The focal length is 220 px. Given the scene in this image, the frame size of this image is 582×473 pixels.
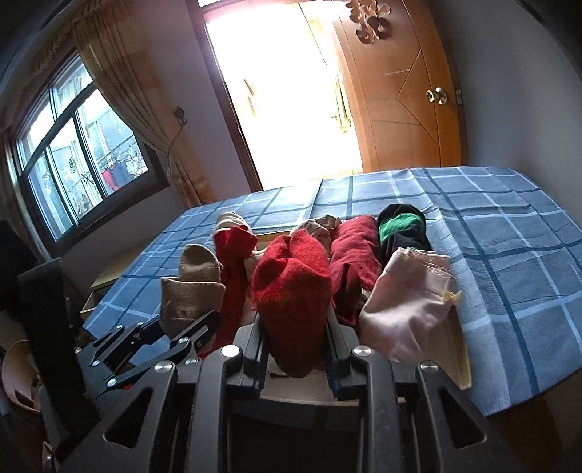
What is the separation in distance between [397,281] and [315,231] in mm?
151

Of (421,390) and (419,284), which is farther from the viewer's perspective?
(419,284)

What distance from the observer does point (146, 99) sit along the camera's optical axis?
100.9 cm

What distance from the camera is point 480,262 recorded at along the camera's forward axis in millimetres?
226

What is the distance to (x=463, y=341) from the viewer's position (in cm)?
14.0

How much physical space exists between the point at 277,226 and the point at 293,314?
38.5 centimetres

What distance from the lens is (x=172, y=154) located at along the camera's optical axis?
127.5 cm

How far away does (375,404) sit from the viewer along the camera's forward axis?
5.0cm

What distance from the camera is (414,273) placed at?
189mm

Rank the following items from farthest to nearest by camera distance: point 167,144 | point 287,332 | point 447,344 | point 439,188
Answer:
point 167,144 → point 439,188 → point 447,344 → point 287,332

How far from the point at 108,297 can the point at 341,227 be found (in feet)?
1.971

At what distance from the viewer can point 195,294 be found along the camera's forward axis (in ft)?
0.694

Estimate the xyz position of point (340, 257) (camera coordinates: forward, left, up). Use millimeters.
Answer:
(263, -59, -8)

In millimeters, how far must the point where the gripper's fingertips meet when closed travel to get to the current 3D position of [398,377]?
76

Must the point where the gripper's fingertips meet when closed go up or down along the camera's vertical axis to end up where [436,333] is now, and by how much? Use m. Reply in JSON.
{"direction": "down", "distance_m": 0.043}

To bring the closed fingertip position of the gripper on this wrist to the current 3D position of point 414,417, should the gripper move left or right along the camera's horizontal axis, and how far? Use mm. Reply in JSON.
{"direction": "right", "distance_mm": 41}

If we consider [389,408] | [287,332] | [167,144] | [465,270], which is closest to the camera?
[389,408]

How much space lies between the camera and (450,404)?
0.151 feet

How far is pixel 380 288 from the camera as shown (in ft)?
0.648

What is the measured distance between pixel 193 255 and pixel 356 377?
22.2cm

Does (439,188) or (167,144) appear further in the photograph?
(167,144)

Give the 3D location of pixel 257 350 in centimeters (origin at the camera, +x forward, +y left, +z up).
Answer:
(8.1, 1.3, -3.9)

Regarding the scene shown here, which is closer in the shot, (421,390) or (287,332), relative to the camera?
(421,390)

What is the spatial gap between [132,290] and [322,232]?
1.511 ft

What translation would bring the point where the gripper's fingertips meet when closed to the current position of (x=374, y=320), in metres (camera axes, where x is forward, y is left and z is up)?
(0.055, -0.073, -0.027)

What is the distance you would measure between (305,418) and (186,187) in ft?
5.102

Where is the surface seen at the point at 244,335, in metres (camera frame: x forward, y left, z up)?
(0.089, 0.020, -0.037)
